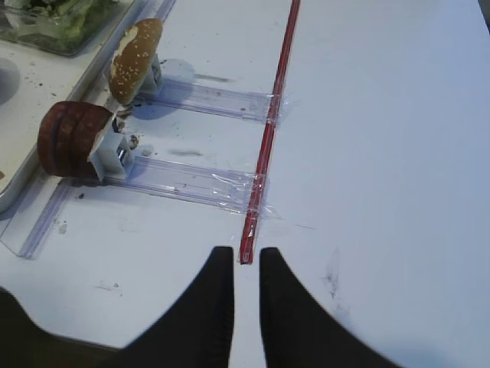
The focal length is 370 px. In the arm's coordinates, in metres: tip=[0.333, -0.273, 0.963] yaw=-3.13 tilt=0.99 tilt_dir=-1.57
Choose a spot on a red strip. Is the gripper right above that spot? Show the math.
Red strip: at (268, 131)
Spot straight below the gripper: (241, 362)
Error right in the image ~ 0.025 m
Error up in the image ~ 0.211 m
Image right, in the arm's axes = (cos(yaw), sin(yaw)) = (cos(-3.13), sin(-3.13)) = (-1.000, -0.012)
Image up, in the arm's axes = (-sin(yaw), cos(yaw)) = (0.012, -1.000)
Move = error right * image right + error up * image up = 0.025 * (-1.000, -0.012) + 0.211 * (0.012, -1.000) = (-0.022, -0.211) m
Target = tip + move = (0.333, -0.273) + (-0.022, -0.211) = (0.311, -0.484) m
Length of the move = sqrt((-0.022)**2 + (-0.211)**2) = 0.212 m
Lined up (within 0.02 m)? 0.212 >= 0.02, so no
